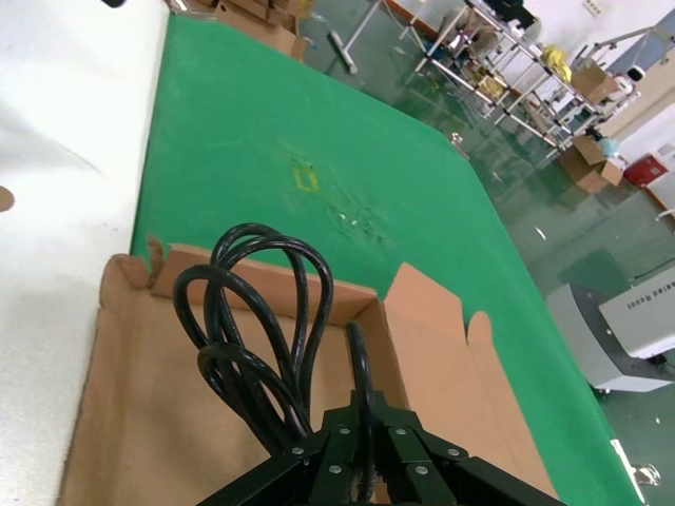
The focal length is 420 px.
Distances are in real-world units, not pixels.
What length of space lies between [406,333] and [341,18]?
4018 mm

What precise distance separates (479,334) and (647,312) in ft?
6.44

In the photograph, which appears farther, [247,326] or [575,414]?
[575,414]

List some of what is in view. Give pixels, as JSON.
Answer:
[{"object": "cord", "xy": [258, 337]}]

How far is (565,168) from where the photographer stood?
491.1 cm

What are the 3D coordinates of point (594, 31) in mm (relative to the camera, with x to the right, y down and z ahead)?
(2914, -2571, 4675)

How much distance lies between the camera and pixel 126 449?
231 millimetres

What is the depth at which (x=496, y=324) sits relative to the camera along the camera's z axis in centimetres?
53.9

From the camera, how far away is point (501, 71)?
14.488 ft

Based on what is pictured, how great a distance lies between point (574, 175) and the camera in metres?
4.82

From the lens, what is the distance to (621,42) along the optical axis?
4.83 m

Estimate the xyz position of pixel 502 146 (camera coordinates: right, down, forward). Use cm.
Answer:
(162.3, -109.2, 410.3)

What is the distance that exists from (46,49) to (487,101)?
15.033 feet

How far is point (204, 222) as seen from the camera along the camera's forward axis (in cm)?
37.1

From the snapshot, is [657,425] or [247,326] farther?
[657,425]

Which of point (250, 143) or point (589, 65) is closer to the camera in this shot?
point (250, 143)

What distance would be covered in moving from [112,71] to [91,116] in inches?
3.37

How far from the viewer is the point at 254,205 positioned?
0.42m
